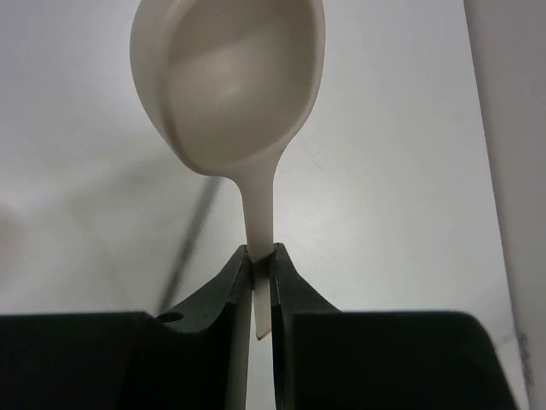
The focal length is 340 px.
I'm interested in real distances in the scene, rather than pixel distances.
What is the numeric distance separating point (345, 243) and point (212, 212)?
0.127m

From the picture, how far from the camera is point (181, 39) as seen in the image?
8.6 cm

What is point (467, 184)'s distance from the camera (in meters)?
0.341

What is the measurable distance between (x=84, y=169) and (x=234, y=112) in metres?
0.175

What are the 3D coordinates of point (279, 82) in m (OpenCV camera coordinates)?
(0.002, -0.041, 0.109)

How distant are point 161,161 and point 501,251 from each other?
0.378 m

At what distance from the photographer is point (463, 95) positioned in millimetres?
310

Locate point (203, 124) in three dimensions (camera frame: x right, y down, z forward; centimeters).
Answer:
(-2.1, -2.5, 10.1)

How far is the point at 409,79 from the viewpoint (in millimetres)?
289

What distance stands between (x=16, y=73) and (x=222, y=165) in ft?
0.631

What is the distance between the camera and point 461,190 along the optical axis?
13.42 inches

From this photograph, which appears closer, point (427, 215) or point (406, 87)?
point (406, 87)

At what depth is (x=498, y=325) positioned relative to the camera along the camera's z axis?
420 millimetres

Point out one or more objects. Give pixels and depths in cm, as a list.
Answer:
- pale spoon (230, 77): 10.4 cm

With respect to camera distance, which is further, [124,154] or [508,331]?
[508,331]

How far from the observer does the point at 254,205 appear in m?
0.118

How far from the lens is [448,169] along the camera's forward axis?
1.076ft

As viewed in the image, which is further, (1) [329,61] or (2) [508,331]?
(2) [508,331]
